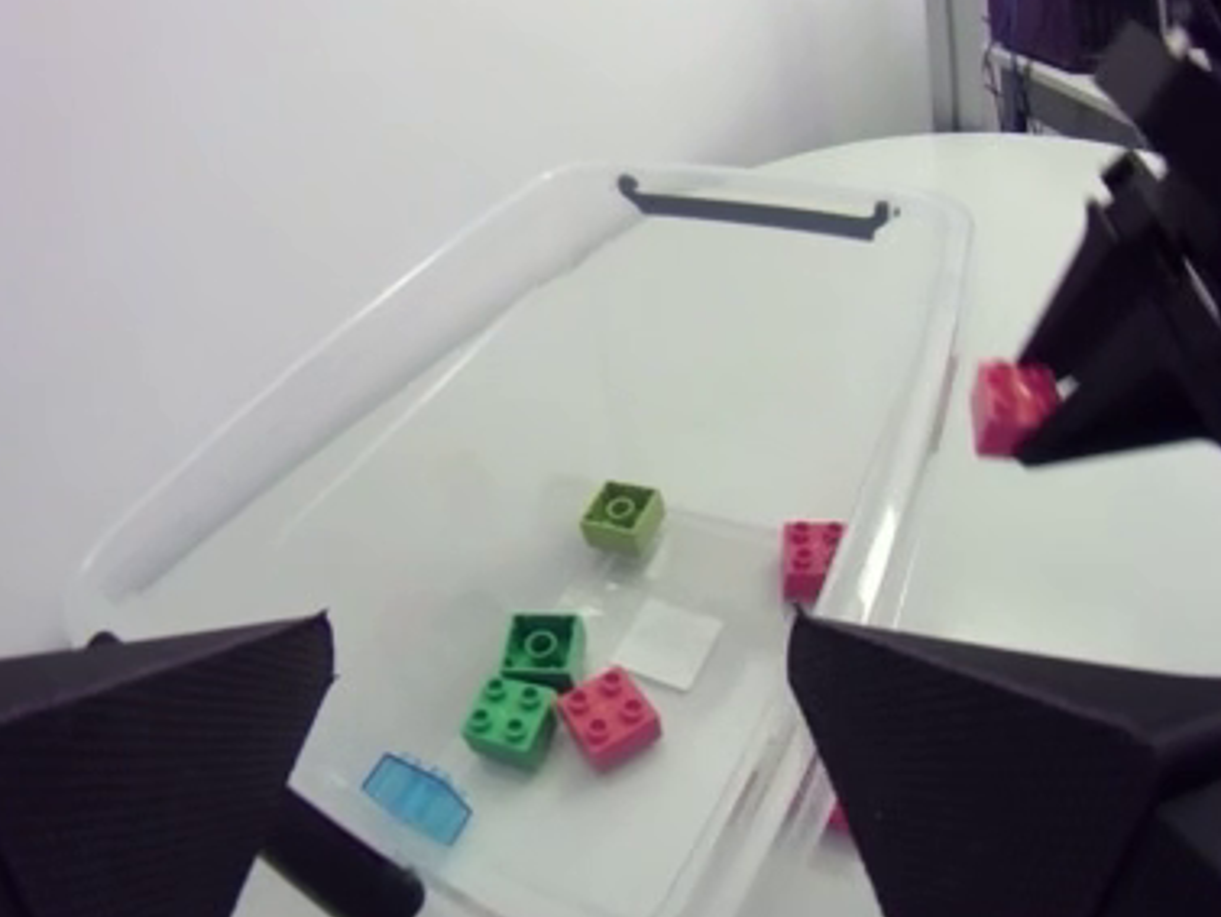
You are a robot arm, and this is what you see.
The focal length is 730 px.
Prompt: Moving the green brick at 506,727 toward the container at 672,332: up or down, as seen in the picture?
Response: Up.

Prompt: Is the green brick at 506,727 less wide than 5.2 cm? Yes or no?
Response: Yes.

